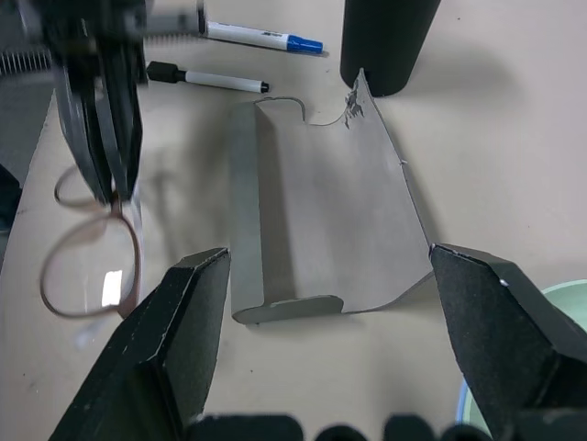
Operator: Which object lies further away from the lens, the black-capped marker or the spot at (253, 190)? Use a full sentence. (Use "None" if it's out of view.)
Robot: From the camera's viewpoint, the farther of the black-capped marker and the spot at (253, 190) is the black-capped marker.
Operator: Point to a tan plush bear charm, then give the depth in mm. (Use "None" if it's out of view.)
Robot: None
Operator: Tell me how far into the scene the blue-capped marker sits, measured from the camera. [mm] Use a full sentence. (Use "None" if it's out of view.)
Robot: The picture puts the blue-capped marker at a depth of 314 mm.
